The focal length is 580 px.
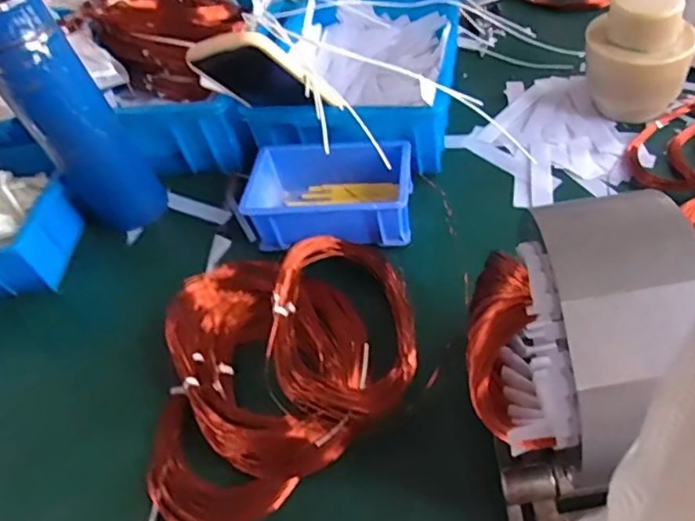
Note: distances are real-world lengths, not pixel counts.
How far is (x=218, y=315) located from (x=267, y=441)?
108mm

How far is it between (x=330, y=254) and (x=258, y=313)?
75 millimetres

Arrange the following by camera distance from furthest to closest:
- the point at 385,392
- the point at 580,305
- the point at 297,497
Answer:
the point at 385,392
the point at 297,497
the point at 580,305

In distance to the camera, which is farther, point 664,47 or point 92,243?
point 92,243

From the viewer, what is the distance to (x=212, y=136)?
605 millimetres

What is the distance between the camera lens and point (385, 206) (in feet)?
1.652

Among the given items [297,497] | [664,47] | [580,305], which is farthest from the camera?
[664,47]

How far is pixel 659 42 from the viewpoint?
52.3 centimetres

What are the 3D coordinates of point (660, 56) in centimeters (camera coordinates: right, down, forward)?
(31.5, -20.6, 52.5)

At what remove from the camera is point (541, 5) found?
0.825m

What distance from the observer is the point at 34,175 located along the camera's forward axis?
2.109ft

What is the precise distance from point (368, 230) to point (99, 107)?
0.818ft

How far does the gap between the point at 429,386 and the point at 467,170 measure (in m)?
0.250

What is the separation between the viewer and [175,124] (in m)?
0.603

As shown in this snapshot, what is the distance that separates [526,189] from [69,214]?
1.424 feet

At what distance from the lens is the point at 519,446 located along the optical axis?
298 mm

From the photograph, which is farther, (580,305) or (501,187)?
(501,187)

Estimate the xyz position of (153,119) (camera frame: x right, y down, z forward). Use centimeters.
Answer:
(-17.5, -13.5, 59.2)

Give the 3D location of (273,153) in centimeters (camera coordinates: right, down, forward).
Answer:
(-6.6, -10.7, 59.4)

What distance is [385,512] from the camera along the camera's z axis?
39.0 centimetres

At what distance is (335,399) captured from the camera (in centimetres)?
41.8

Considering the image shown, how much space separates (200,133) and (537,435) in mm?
446

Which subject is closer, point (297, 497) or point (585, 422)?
point (585, 422)
